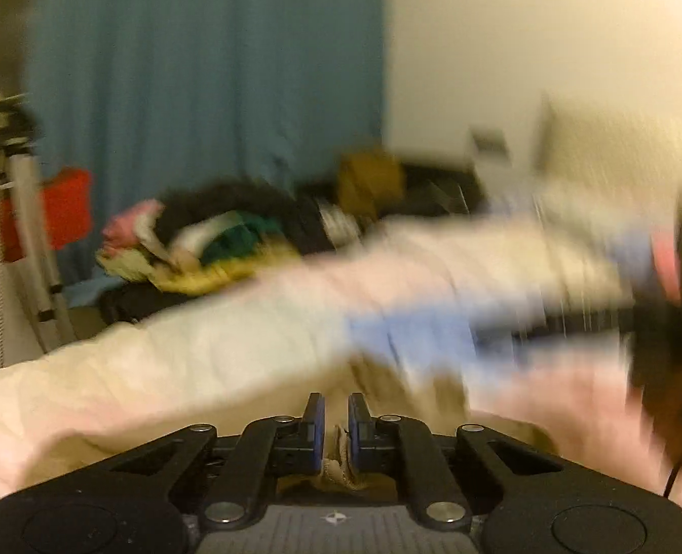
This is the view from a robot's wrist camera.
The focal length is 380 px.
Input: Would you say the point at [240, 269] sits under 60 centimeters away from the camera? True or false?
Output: false
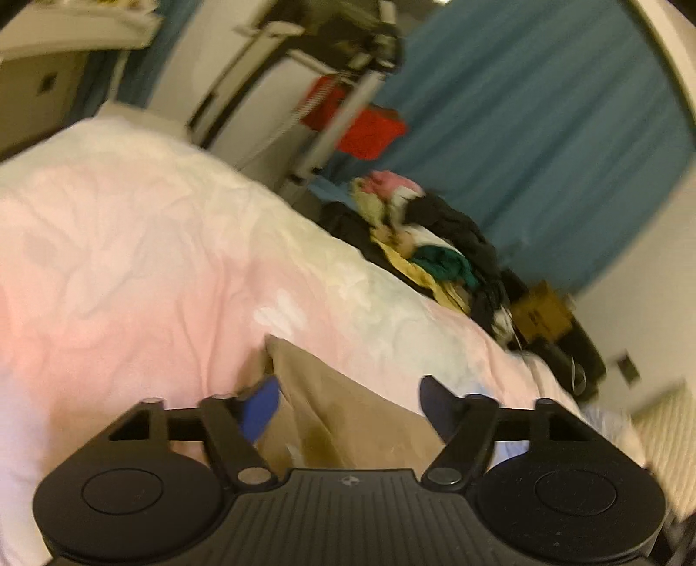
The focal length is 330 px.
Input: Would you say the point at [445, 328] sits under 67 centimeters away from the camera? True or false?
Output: true
